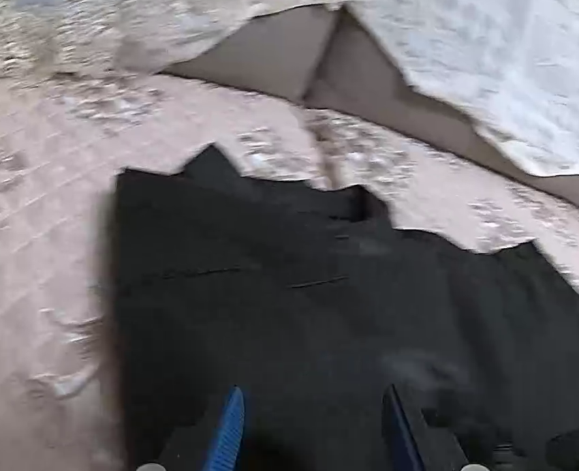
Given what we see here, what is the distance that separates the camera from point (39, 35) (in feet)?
1.097

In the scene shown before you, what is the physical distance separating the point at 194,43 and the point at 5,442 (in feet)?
1.325

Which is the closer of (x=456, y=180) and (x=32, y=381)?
(x=32, y=381)

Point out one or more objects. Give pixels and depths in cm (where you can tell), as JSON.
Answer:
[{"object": "grey headboard", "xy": [276, 52], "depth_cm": 47.9}, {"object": "black garment", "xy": [317, 308], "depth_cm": 22.4}, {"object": "cream lace-edged throw", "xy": [487, 42]}]

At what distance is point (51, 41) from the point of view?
0.342 m

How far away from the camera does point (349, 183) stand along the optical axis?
43.0cm

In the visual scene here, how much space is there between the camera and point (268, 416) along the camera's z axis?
6.59 inches

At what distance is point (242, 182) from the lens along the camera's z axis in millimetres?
320

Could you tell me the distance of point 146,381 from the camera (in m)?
0.167

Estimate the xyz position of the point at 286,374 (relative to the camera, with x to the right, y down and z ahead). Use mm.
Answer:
(-2, 64, 186)

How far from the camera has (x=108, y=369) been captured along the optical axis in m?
0.189

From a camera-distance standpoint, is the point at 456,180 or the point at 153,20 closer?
the point at 153,20

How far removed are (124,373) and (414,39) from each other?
49.8cm

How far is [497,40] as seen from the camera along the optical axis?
1.614 feet

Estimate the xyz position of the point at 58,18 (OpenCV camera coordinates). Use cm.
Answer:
(-23.5, -22.5, 33.3)

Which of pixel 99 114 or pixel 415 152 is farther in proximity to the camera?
pixel 415 152

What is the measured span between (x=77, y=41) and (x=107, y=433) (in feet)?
1.221

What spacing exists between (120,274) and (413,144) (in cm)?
45.8
